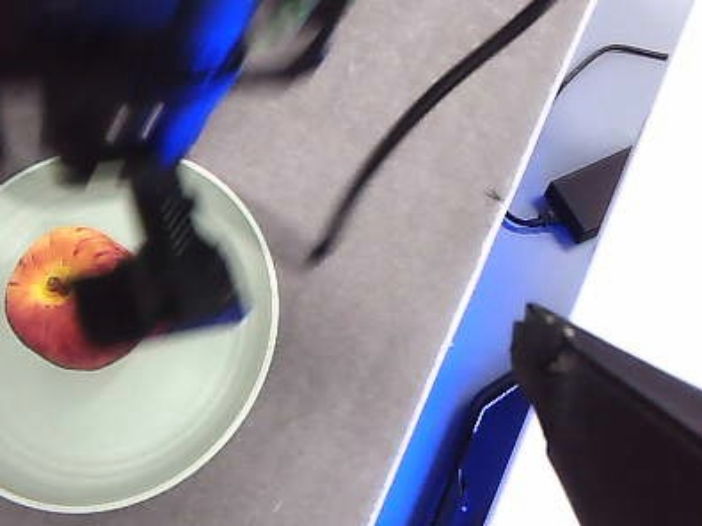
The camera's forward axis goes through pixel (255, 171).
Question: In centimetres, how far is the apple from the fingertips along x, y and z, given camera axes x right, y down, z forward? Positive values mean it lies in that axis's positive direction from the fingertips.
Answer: (-10.6, 4.4, 26.9)

